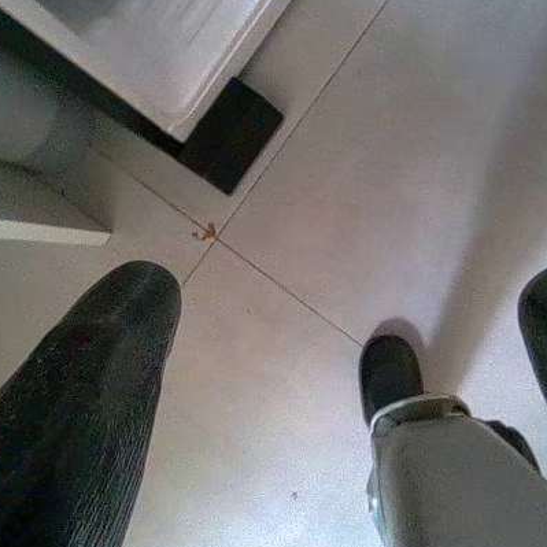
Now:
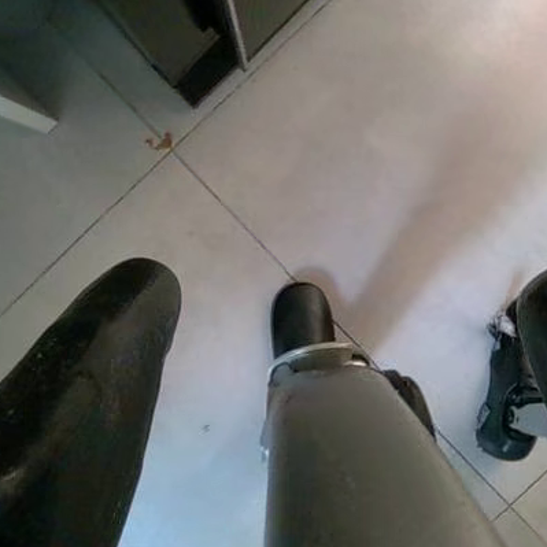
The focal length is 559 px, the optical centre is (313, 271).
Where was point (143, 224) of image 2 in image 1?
[202, 311]
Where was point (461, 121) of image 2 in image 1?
[486, 156]
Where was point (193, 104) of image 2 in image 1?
[229, 193]
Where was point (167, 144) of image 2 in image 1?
[212, 234]
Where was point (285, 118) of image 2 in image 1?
[316, 188]
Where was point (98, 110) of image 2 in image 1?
[145, 215]
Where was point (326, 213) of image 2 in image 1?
[371, 269]
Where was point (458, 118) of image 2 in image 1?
[482, 154]
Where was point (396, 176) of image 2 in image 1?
[432, 221]
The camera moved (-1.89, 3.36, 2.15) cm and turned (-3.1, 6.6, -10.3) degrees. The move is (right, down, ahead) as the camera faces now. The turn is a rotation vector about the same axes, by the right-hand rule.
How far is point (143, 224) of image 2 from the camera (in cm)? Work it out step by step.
Match in image 1: (202, 311)
Lens distortion: small
Corrected for the turn = (202, 311) rotated by (3.1, -6.6, 10.3) degrees = (131, 255)
Disparity in y = 255 - 224 = 31 px
Pixels from centre = 255 - 271 = -16 px
Depth = (focal length × move down - pixels from centre × move ahead) / disparity = (559 × 3.36 - (-16) × 2.15) / 31 = (1878.24 - (-34.4)) / 31 = 1912.64 / 31 = 61.7 cm
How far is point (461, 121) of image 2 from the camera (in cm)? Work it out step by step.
Match in image 1: (486, 156)
Lens distortion: small
Corrected for the turn = (486, 156) rotated by (3.1, -6.6, 10.3) degrees = (439, 155)
Disparity in y = 155 - 121 = 34 px
Pixels from centre = 155 - 271 = -116 px
Depth = (focal length × move down - pixels from centre × move ahead) / disparity = (559 × 3.36 - (-116) × 2.15) / 34 = (1878.24 - (-249.4)) / 34 = 2127.64 / 34 = 62.6 cm
